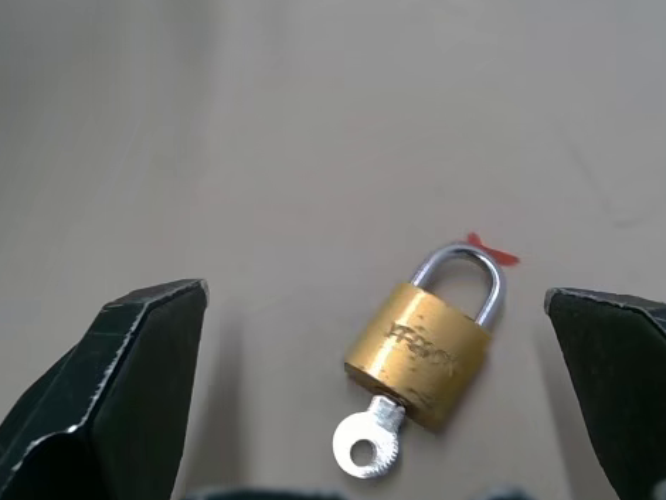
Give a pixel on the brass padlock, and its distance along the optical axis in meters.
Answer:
[428, 342], 0.107 meters

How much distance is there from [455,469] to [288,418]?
0.116ft

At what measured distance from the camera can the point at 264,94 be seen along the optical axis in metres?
0.15

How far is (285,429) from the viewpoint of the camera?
11.5cm

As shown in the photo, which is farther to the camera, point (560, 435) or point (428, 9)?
point (428, 9)

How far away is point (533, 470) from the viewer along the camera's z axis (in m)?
0.11

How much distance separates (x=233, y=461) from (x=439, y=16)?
13.5 centimetres

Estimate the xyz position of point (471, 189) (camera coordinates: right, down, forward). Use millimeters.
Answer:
(33, -15, 135)

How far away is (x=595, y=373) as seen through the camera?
0.280ft

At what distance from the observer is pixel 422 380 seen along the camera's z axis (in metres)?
0.10

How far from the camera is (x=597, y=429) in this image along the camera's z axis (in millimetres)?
84

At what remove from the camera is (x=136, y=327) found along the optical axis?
0.07 meters

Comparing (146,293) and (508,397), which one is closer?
(146,293)

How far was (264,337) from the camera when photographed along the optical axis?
4.83 inches

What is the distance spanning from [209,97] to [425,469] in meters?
0.11

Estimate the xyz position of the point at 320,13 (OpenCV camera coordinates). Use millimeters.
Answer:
(-3, -70, 167)

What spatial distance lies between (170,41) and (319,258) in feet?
0.28

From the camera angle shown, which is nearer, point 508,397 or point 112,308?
point 112,308
